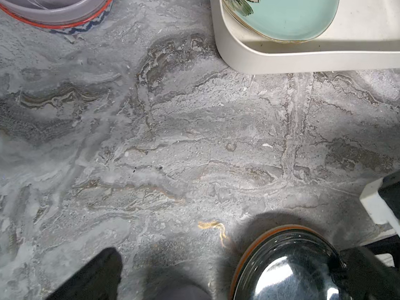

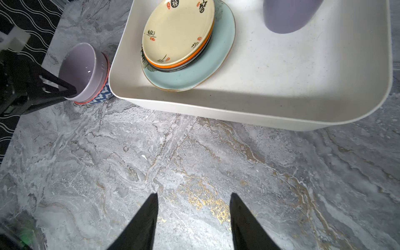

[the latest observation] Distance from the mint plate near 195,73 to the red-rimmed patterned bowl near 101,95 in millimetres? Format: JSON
{"estimate_mm": 211}
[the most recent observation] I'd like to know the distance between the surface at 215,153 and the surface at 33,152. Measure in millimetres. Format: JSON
{"estimate_mm": 523}
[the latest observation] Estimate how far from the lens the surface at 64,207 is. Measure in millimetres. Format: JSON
{"estimate_mm": 317}
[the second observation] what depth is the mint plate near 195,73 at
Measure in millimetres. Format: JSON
{"estimate_mm": 257}
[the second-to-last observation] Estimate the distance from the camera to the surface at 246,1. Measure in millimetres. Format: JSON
{"estimate_mm": 309}
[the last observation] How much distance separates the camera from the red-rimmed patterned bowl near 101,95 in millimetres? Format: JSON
{"estimate_mm": 307}
